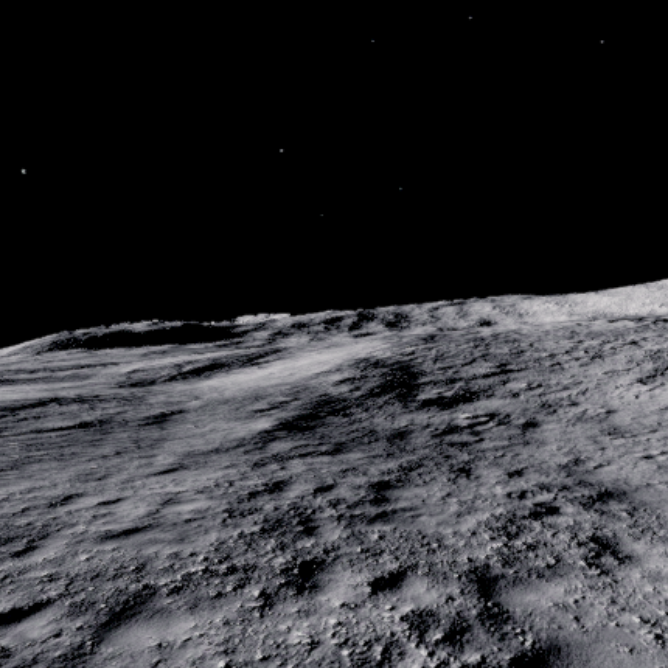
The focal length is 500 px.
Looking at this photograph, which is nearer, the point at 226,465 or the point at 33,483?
the point at 33,483

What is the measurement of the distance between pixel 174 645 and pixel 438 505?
548cm

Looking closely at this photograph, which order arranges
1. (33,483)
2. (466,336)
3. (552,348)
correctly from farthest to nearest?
(466,336) > (552,348) > (33,483)

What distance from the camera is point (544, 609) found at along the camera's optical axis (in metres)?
5.20

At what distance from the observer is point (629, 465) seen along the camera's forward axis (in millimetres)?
11082

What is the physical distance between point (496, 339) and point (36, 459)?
33.3m

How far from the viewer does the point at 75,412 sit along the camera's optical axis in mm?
20059

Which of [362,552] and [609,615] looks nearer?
[609,615]

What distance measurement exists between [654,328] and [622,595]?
37.7 meters

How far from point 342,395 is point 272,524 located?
46.1 ft

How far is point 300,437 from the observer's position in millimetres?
14980

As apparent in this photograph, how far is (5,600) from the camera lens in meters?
5.26

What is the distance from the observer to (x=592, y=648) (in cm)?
452

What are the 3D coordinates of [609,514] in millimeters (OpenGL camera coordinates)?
(4407, -2963, -8111)

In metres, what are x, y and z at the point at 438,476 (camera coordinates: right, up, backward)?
(2.23, -3.13, -10.70)

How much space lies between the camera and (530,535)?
7.32 meters

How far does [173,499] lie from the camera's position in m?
9.10

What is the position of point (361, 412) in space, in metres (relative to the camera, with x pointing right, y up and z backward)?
(0.96, -3.05, -18.54)

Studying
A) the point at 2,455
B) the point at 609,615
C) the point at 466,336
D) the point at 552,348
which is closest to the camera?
the point at 609,615

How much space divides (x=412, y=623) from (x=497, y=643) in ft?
2.66

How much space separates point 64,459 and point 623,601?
12.6 meters

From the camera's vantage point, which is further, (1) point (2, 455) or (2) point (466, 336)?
(2) point (466, 336)

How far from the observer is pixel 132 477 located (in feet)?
35.6
